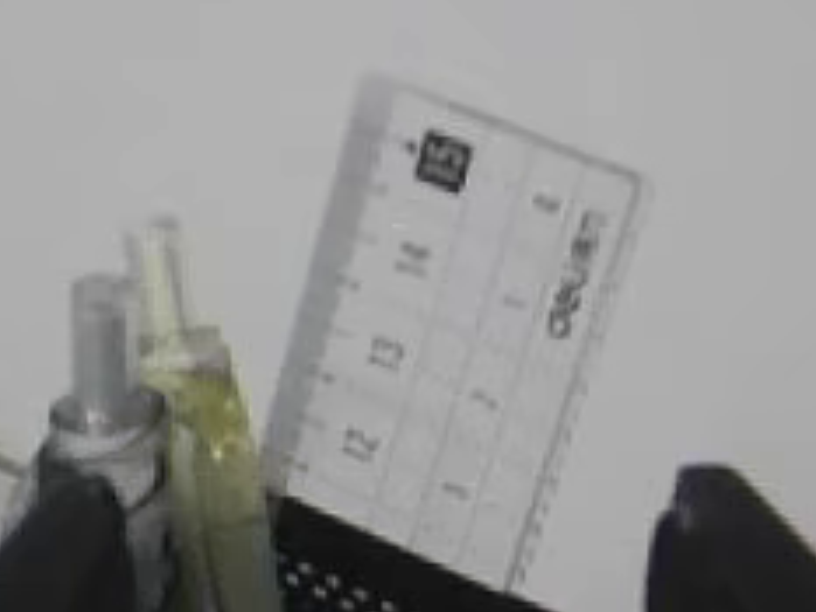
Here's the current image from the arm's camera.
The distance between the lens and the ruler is 15.8 cm.
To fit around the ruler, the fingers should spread 2.8 cm.
